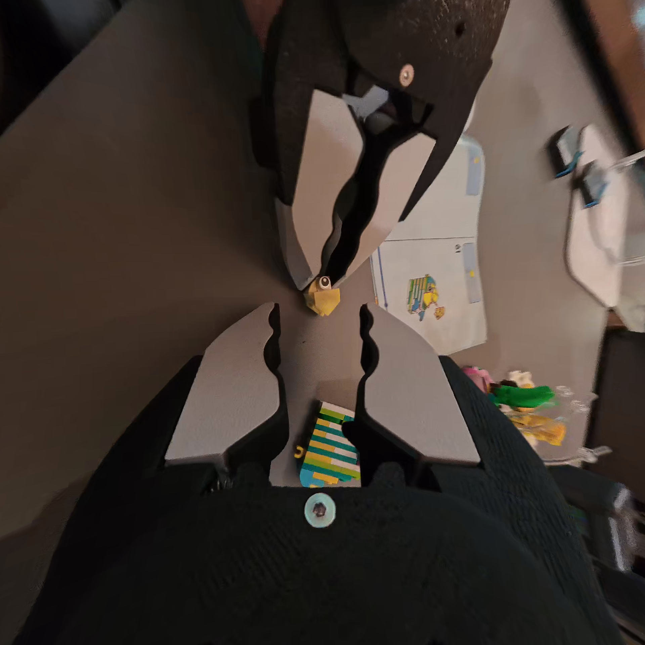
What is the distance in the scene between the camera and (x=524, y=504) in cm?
5.4

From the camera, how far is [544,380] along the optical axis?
31.1 cm

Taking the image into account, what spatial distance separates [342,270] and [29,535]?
0.178 meters

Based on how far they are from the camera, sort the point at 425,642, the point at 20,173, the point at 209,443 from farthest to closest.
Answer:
1. the point at 20,173
2. the point at 209,443
3. the point at 425,642

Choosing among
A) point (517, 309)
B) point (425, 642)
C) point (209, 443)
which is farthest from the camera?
point (517, 309)

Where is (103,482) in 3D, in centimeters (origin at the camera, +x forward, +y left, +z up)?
(5.8, 4.7, -3.4)

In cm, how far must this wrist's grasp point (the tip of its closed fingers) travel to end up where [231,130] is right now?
11.1

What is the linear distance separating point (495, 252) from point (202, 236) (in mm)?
270

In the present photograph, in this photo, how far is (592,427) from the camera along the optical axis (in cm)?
42.4

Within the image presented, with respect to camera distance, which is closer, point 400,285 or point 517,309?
point 400,285

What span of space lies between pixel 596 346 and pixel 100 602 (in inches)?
21.33

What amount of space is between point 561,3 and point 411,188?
485 millimetres

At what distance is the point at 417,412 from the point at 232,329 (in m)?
0.073

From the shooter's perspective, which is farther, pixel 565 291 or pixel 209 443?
pixel 565 291

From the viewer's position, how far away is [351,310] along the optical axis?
18.6cm

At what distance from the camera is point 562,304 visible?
337 millimetres

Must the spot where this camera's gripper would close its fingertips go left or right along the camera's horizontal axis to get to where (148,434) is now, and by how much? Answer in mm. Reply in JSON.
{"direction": "left", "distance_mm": 43}

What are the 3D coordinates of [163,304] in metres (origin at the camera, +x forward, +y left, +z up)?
(0.132, 0.078, 0.009)

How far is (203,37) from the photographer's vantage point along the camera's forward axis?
145 mm

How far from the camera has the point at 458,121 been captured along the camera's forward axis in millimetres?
125

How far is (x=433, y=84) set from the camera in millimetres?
106

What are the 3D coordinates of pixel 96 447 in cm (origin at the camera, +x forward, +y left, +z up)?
(11.9, 9.9, -5.5)

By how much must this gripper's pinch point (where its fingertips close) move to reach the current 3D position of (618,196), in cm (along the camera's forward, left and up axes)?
(27.6, -46.1, 18.8)

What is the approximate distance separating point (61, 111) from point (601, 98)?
65.6cm

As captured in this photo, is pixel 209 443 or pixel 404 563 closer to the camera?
pixel 404 563

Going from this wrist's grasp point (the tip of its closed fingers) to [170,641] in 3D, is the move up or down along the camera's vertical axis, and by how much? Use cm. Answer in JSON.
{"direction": "down", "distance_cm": 5.1}

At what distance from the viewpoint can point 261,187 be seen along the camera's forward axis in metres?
0.158
